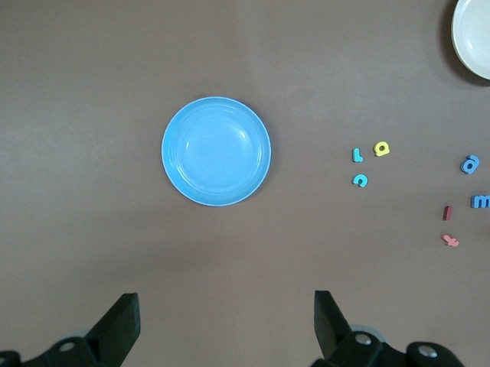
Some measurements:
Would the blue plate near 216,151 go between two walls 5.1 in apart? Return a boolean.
False

